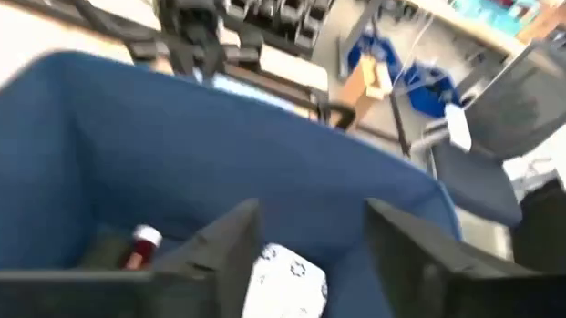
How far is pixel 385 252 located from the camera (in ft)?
0.288

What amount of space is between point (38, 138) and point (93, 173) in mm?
73

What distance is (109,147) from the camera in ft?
0.891

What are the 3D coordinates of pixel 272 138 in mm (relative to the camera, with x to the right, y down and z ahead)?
(-9, -19, 264)

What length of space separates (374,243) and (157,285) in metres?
0.075

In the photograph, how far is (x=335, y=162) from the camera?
0.922 feet

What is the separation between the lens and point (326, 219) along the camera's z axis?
0.331 metres

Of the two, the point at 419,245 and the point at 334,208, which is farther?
the point at 334,208

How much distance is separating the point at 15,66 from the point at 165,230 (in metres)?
0.394

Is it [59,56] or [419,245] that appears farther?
[59,56]

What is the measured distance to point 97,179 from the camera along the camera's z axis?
0.991 feet

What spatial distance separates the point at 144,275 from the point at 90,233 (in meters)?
0.388

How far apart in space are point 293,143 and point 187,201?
136 millimetres

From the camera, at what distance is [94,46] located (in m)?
0.557

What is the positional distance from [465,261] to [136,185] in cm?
30.9

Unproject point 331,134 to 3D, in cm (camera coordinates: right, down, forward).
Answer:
(4.3, -2.2, 26.3)

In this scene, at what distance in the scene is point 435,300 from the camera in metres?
0.065

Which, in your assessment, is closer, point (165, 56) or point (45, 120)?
point (45, 120)

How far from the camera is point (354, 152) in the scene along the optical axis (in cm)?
27.3

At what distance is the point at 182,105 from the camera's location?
0.244 metres

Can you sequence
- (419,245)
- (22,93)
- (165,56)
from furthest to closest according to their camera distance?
(165,56) → (22,93) → (419,245)

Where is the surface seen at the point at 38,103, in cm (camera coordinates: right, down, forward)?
(-18.6, -4.2, 22.0)

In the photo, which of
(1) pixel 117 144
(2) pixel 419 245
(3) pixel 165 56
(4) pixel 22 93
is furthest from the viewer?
(3) pixel 165 56
